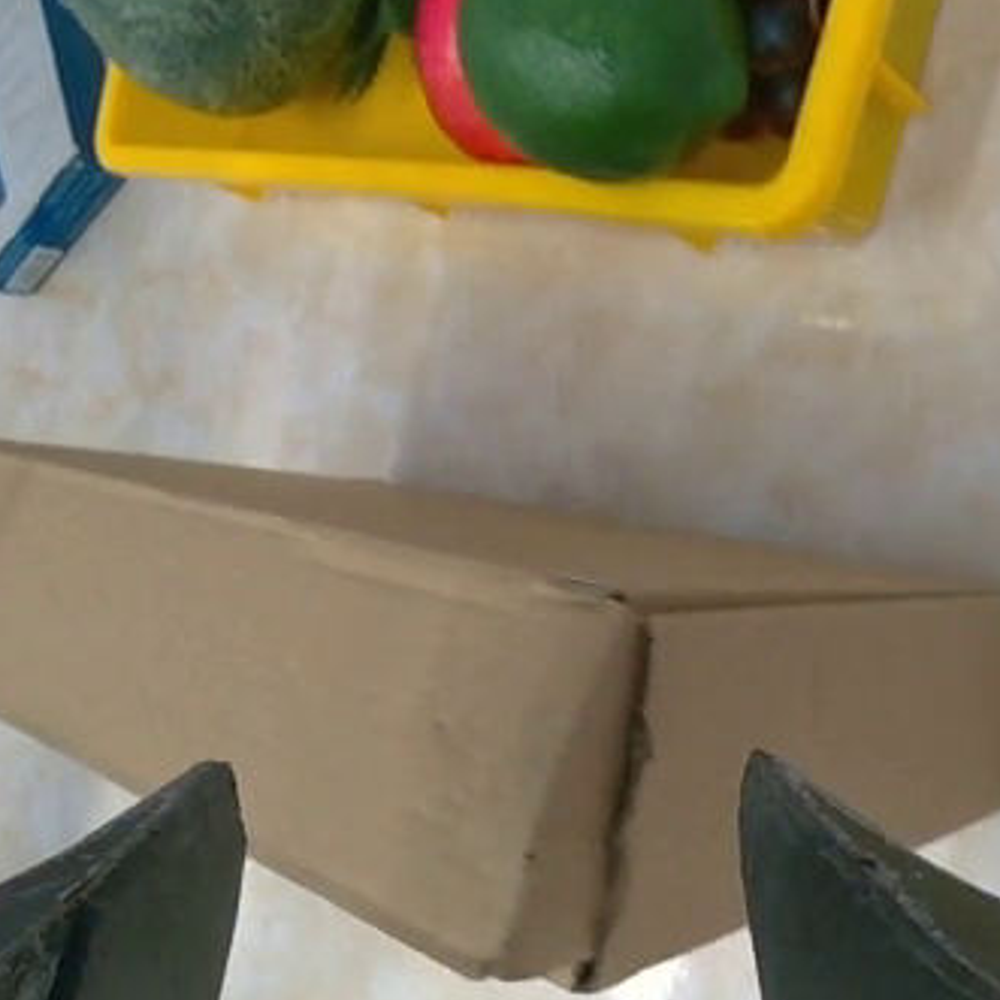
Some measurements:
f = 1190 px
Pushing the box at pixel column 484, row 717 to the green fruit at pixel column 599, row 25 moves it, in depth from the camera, farther
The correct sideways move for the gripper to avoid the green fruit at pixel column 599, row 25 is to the left.
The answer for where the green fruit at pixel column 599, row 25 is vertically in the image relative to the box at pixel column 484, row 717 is up.
